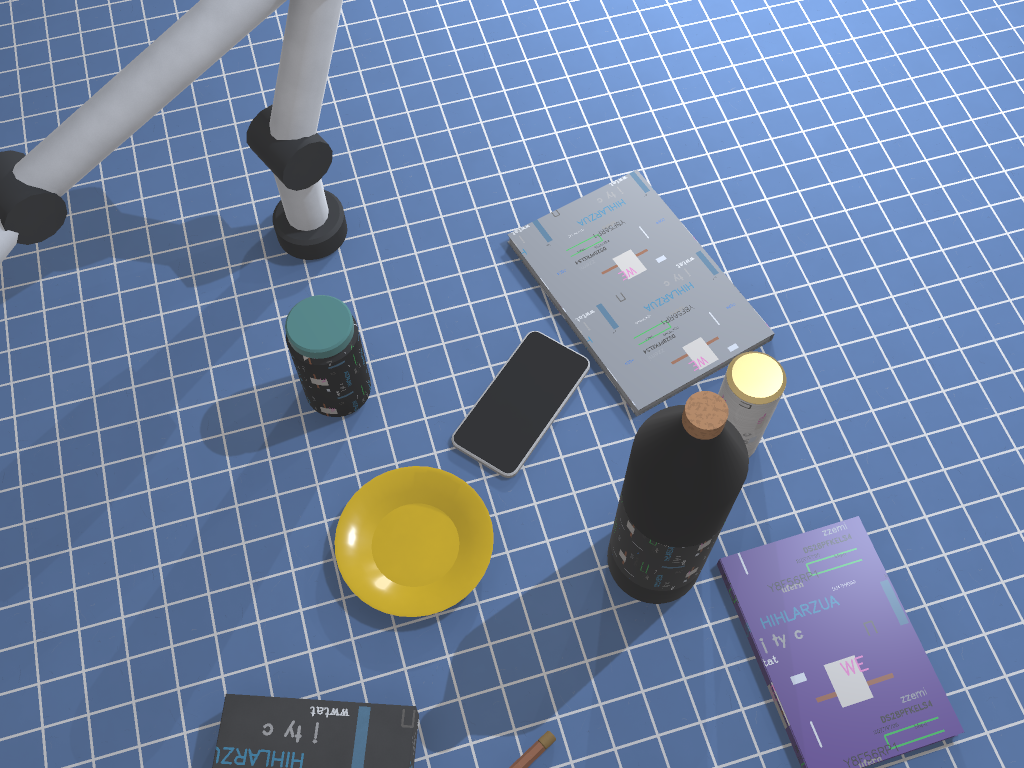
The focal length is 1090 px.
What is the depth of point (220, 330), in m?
1.140
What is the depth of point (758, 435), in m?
1.021
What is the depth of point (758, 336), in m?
1.121
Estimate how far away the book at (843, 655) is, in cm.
92.7
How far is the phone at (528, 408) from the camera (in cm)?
112.0
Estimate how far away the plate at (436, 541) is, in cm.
101.4
